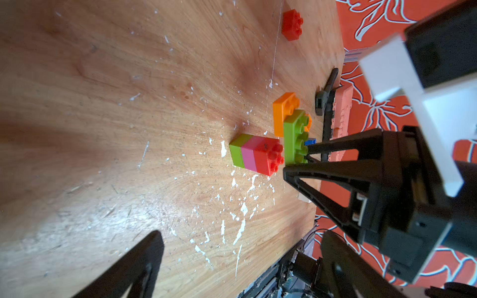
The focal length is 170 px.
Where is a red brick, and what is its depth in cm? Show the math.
Location: (292, 24)
Endpoints: (282, 24), (301, 26)
Span in pixels = √((301 - 282)² + (26 - 24)²) = 19 px
Actual span ≈ 3.1 cm
Distance = focal length · actual span / span in pixels = 170 · 3.1 / 19 = 27.7 cm
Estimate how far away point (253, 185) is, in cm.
28.2
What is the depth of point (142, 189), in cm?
14.2
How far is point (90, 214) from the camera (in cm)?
11.7
